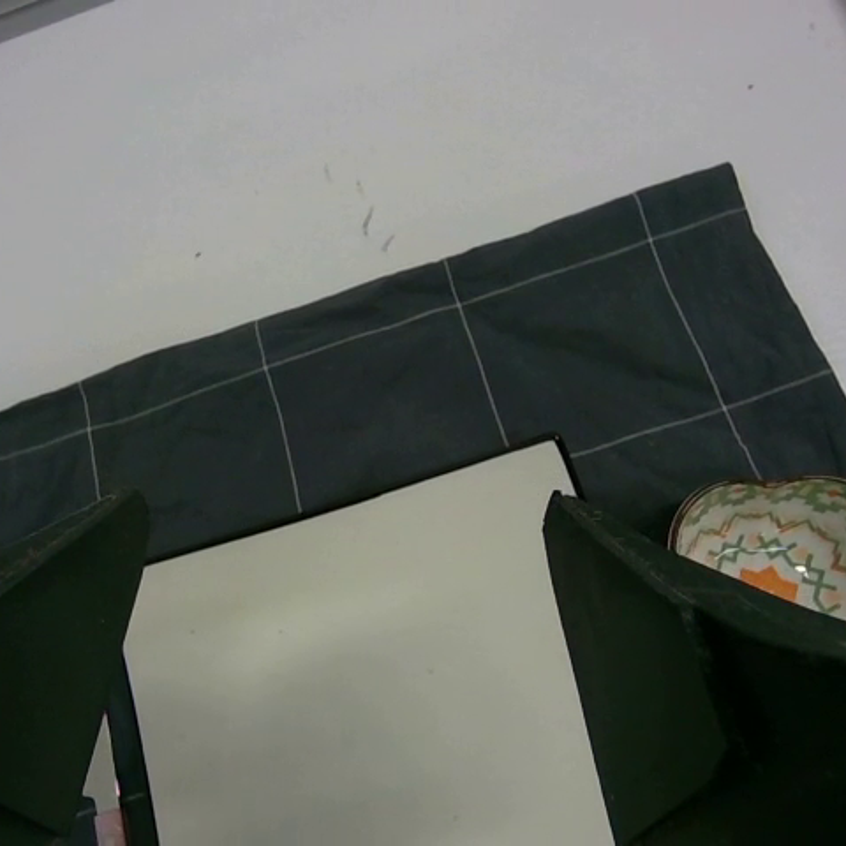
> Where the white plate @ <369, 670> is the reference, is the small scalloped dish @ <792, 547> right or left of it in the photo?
Right.
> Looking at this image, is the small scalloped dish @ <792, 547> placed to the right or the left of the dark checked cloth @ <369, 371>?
Right.
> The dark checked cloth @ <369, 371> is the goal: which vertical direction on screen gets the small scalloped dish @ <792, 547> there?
Up.
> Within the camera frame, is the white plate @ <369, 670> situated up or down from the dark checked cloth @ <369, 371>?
Down.
